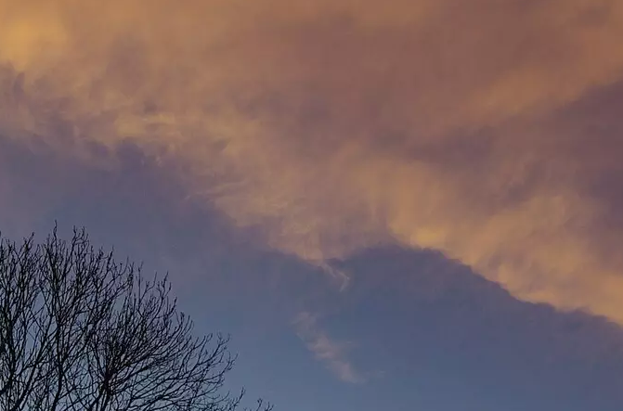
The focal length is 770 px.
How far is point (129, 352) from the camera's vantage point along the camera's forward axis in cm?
1143

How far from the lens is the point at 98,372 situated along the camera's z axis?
36.7ft

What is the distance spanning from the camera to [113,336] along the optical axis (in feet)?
37.4

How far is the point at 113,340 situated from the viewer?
11.4m

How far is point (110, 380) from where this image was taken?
1122 centimetres
